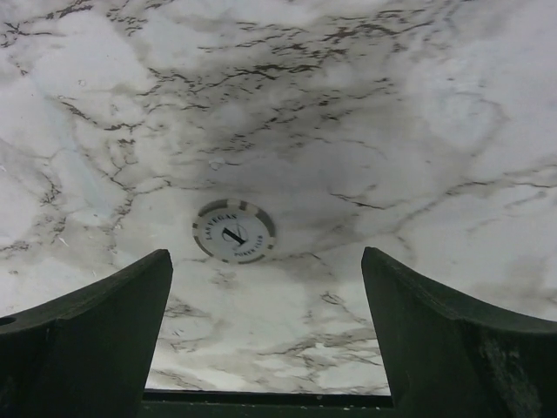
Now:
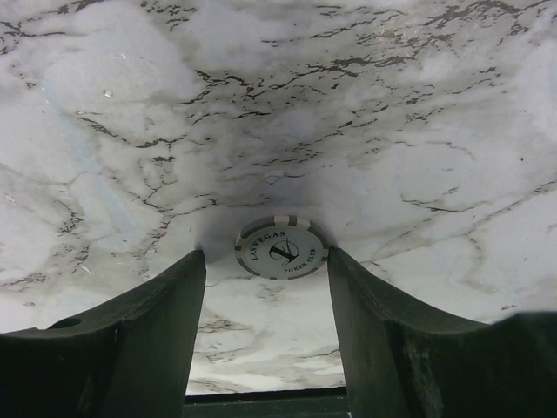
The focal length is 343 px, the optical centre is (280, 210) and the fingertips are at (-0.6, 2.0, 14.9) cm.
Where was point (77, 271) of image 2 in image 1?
[55, 242]
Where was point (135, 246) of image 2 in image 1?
[104, 220]
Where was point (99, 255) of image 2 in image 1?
[74, 228]
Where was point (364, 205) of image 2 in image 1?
[297, 195]
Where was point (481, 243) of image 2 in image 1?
[409, 242]
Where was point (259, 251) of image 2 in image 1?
[213, 231]
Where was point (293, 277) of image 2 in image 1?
[243, 262]
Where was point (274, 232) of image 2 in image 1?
[226, 214]
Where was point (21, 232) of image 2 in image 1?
[10, 201]
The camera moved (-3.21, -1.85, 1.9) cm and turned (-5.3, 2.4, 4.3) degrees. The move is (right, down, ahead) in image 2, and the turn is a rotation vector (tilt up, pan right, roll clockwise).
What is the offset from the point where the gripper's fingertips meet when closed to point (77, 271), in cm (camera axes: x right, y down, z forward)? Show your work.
In image 1: (55, 242)
Lens distortion: small
Corrected for the turn = (55, 242) rotated by (5.3, -2.4, -4.3) degrees = (37, 228)
Disparity in y = 228 − 271 = -43 px
Pixels from centre = 228 − 210 = 18 px
Depth = (focal length × move down − pixels from centre × move ahead) / disparity = (343 × (-1.85) − 18 × 1.9) / (-43) = (-634.55 − 34.2) / (-43) = -668.75 / (-43) = 15.6 cm
Right of the camera ≈ -9.4 cm
Down from the camera ≈ 2.8 cm
Offset = (right, down, depth) − fingertips = (-9.4, 2.8, 15.6) − (-0.6, 2.0, 14.9) = (-8.8, 0.8, 0.7) cm
Between the fingers? no
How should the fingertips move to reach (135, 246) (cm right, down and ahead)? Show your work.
In image 1: (104, 220)
Lens distortion: small
Corrected for the turn = (104, 220) rotated by (5.3, -2.4, -4.3) degrees = (86, 202)
Disparity in x = 86 − 135 = -49 px
Pixels from centre = 86 − 280 = -194 px
Depth = (focal length × move right − pixels from centre × move ahead) / disparity = (343 × (-3.21) − (-194) × 1.9) / (-49) = (-1101.03 − (-368.6)) / (-49) = -732.43 / (-49) = 14.9 cm
Right of the camera = (x − centre x) × depth / focal length = (135 − 280) × 14.9 / 343 = -6.3 cm
Down from the camera = (y − centre y) × depth / focal length = (246 − 210) × 14.9 / 343 = 1.6 cm
Offset = (right, down, depth) − fingertips = (-6.3, 1.6, 14.9) − (-0.6, 2.0, 14.9) = (-5.7, -0.4, 0.0) cm
Between the fingers? no
